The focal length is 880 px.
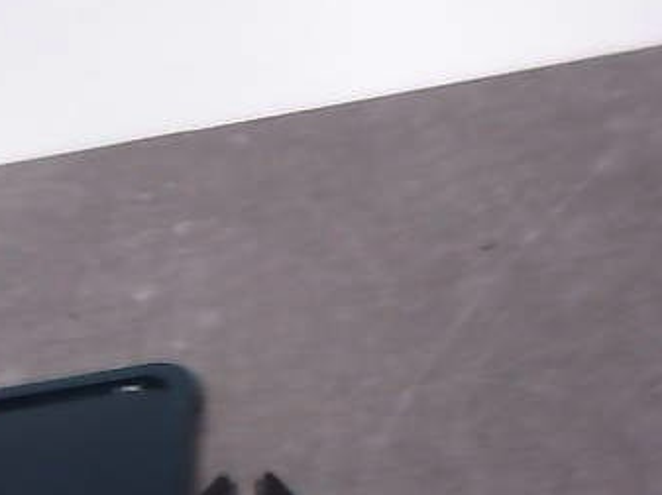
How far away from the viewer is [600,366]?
37.0 cm

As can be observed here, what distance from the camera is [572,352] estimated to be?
38.1cm

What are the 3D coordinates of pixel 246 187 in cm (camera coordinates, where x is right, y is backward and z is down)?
(-5.7, -59.8, -4.1)

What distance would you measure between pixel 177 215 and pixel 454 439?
0.952ft

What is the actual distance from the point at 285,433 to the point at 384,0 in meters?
0.420

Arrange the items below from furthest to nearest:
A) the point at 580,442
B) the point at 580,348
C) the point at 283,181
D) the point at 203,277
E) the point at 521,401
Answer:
the point at 283,181, the point at 203,277, the point at 580,348, the point at 521,401, the point at 580,442

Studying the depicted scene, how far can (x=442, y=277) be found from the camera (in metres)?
0.452

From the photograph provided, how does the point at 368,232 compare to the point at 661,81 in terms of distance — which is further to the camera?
the point at 661,81

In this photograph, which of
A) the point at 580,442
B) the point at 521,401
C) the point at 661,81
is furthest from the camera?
the point at 661,81

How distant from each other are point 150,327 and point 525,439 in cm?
19.9

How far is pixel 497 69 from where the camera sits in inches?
28.05

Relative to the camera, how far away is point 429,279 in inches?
17.80

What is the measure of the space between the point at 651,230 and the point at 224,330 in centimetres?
22.0

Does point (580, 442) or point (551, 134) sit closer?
point (580, 442)

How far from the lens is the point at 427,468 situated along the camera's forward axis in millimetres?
328

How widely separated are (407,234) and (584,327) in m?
0.130

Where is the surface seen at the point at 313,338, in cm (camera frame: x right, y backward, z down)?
(-0.8, -41.6, 4.3)

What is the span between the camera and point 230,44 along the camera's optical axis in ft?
2.244

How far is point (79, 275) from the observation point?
0.511 metres

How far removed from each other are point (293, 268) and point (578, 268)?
0.474 feet

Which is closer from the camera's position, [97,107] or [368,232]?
[368,232]

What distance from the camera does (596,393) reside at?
0.354 meters

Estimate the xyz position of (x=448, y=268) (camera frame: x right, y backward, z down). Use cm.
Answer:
(6.0, -46.0, 1.1)
